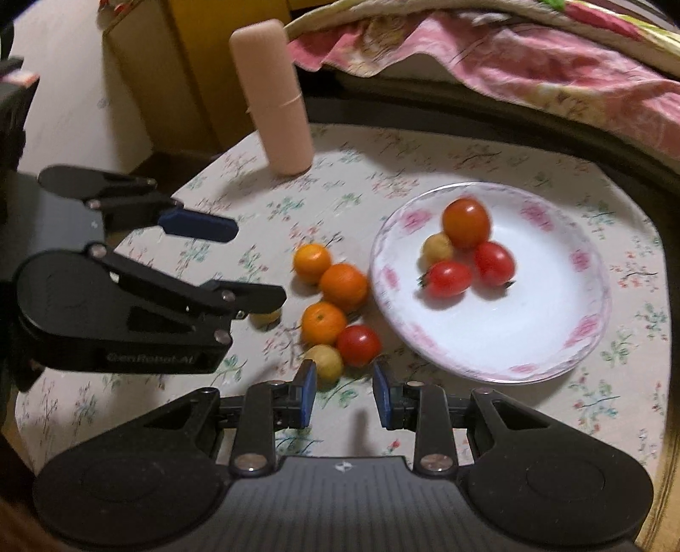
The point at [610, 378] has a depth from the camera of 16.3 cm.
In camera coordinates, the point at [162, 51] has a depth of 48.7 cm.
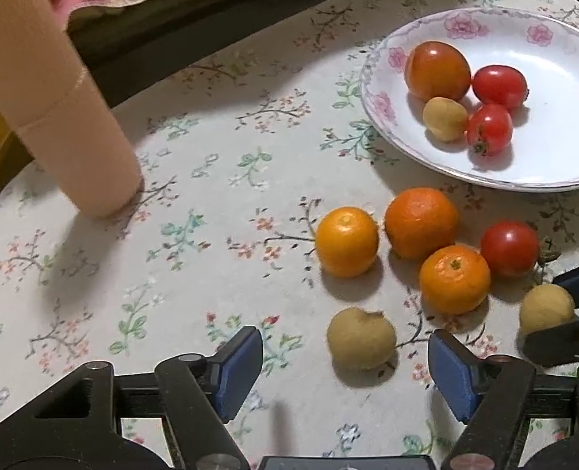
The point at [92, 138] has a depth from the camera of 24.7 cm.
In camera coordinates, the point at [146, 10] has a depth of 31.8 cm.
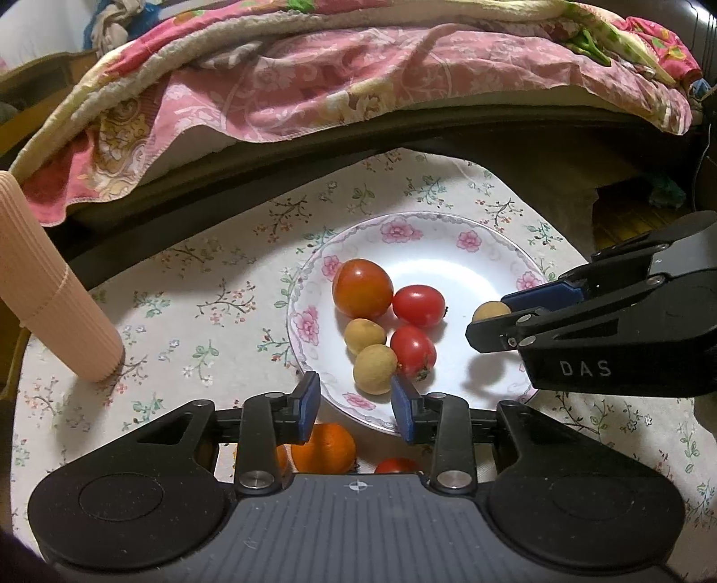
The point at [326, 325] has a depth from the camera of 23.1 cm.
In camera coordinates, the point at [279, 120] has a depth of 25.0 cm.
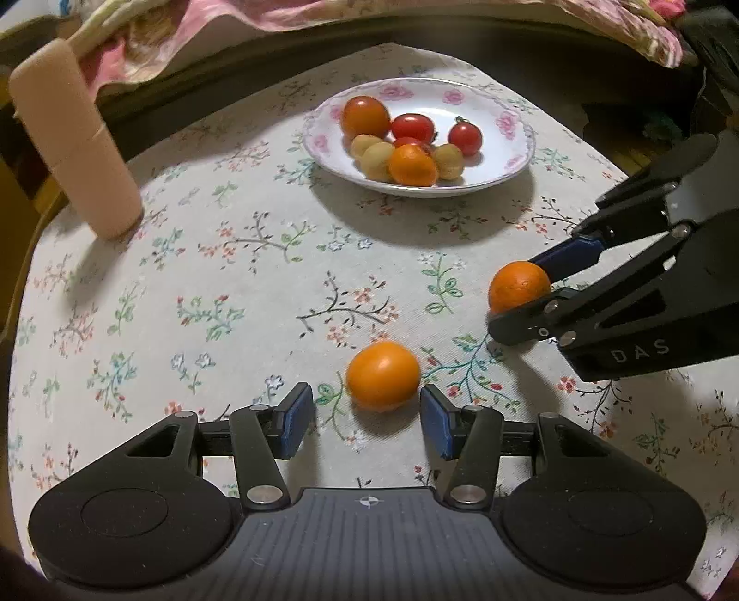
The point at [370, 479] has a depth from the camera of 14.8 cm.
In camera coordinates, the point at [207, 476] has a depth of 14.8 cm.
